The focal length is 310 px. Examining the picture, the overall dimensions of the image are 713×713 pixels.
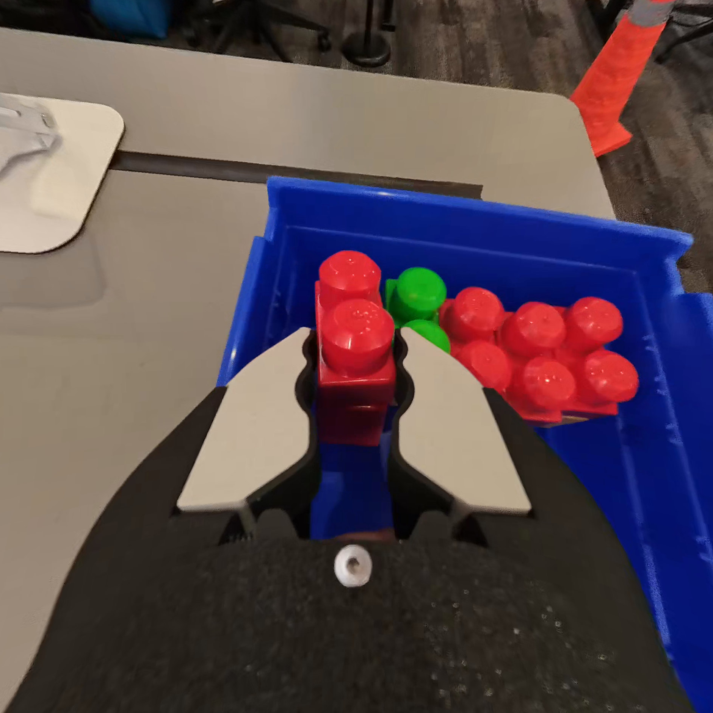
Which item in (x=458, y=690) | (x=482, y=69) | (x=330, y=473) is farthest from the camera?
(x=482, y=69)

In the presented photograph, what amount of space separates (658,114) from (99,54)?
2.380 metres

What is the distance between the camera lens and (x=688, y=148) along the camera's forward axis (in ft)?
4.845

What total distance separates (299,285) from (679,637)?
244 mm

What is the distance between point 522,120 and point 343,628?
460 millimetres

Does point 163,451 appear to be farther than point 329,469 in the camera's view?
No

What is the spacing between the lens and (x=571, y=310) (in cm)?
17.0

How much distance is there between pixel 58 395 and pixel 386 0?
2.353m

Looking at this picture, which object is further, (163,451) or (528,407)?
(528,407)

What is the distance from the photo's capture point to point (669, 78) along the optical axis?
1.672 metres

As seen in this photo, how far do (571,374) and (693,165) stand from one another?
2.165 m

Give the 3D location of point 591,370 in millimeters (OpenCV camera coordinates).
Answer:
(118, 7, 153)

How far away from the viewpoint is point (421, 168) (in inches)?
11.80

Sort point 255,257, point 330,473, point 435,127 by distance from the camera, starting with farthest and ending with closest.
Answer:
point 435,127 > point 330,473 > point 255,257

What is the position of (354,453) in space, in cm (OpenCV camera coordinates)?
(-0.2, 6.4, 20.1)

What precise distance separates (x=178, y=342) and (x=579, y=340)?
0.254 m

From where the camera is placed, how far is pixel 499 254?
0.172 metres

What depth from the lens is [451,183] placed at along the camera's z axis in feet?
0.970

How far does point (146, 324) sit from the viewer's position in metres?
0.222

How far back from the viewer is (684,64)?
1733mm

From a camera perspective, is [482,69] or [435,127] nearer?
[435,127]

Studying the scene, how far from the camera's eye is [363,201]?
0.149m

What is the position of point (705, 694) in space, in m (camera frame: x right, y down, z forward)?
(0.139, 0.135, 0.123)
